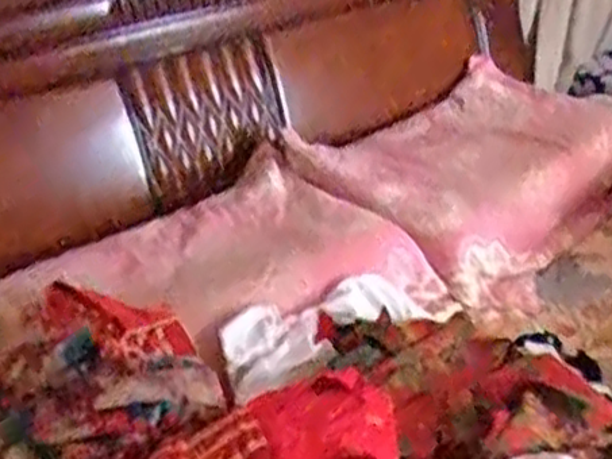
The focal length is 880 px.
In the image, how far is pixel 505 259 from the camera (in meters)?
1.286

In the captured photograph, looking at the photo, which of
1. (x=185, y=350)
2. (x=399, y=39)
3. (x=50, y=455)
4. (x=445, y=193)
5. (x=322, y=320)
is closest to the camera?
(x=50, y=455)

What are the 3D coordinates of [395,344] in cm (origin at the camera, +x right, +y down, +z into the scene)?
(10.4, 13.5, 103.3)

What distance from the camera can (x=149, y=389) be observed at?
933 mm

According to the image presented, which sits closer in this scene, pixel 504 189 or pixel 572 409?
pixel 572 409

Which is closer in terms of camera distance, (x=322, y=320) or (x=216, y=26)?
(x=322, y=320)

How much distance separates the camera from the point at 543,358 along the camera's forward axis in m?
1.030

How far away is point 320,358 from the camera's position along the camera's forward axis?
1019 millimetres

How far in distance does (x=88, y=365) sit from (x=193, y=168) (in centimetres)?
54.7

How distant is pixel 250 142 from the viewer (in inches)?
60.27

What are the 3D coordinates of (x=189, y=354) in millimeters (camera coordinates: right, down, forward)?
(-132, 142, 995)

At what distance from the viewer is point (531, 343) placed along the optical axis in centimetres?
107.1

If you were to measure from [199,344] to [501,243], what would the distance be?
19.61 inches

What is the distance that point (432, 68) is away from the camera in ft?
5.423

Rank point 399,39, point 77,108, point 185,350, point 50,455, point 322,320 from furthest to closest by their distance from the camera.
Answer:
point 399,39
point 77,108
point 322,320
point 185,350
point 50,455

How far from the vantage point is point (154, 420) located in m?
0.908

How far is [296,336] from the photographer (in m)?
1.080

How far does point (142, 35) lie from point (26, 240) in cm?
41.8

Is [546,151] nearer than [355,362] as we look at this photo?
No

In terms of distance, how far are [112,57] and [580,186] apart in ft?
2.546

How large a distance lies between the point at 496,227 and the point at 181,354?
0.536 metres

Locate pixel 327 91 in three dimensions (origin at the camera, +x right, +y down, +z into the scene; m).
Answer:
(0.038, -0.246, 1.562)

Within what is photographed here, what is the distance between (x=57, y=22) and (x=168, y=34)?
174mm
